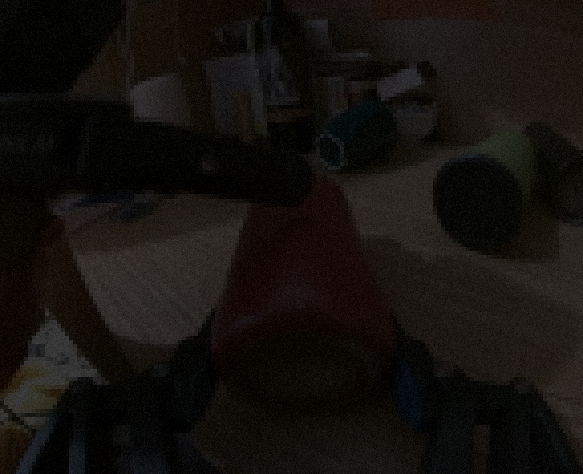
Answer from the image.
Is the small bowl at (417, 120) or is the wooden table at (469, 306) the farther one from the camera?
small bowl
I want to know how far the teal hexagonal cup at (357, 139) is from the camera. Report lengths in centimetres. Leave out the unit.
29
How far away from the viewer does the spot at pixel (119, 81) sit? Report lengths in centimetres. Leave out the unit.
35
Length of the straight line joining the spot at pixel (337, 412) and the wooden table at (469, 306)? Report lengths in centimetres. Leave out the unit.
9
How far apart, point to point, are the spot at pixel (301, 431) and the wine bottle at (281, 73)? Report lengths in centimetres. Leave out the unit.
39
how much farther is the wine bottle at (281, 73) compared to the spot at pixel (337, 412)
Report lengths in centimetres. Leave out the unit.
25
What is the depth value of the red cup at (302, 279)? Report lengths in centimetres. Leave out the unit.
8
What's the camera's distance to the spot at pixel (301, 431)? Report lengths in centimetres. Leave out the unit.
9
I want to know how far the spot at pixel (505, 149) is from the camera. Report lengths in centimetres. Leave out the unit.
16
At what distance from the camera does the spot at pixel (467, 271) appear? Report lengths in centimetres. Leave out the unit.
15
